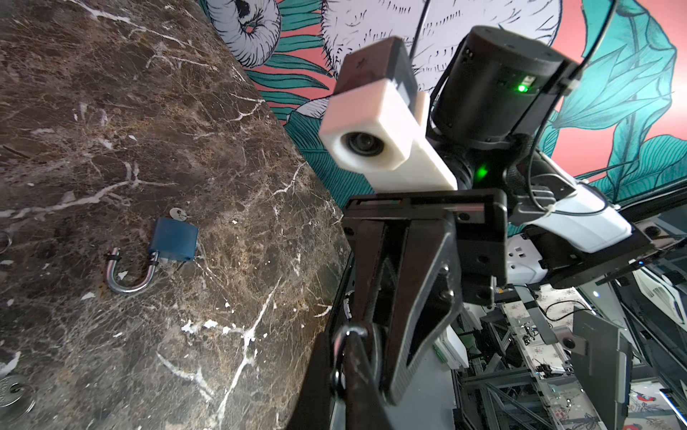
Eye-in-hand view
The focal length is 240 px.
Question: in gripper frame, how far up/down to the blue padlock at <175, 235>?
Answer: Move 0.063 m down.

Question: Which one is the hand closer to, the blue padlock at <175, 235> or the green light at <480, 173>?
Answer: It's the green light.

